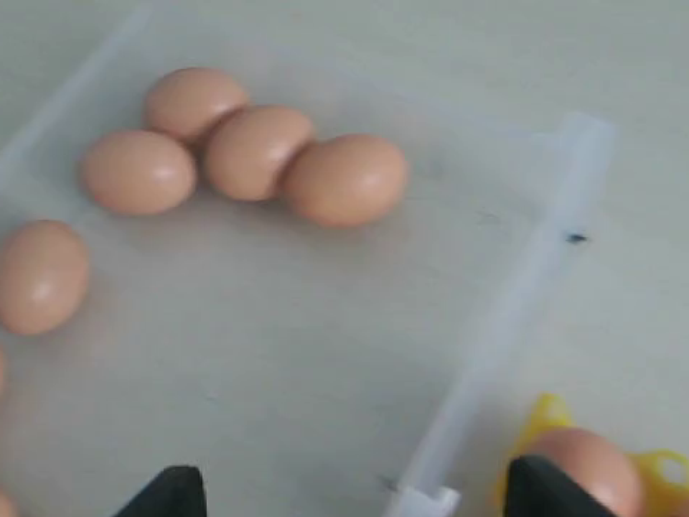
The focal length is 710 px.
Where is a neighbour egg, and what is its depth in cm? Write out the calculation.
Location: (39, 266)
Edge pixels: (37, 221), (37, 333)
Apparent size = 333 - 221 = 112 px
Real size: about 5.3 cm
Distance from the camera = focal length * real size / apparent size = 710 * 5.3 / 112 = 33.6 cm
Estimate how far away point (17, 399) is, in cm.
33.3
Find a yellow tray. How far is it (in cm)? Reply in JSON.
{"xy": [671, 474], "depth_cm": 25.0}
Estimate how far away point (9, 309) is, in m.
0.316
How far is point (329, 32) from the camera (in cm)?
42.6
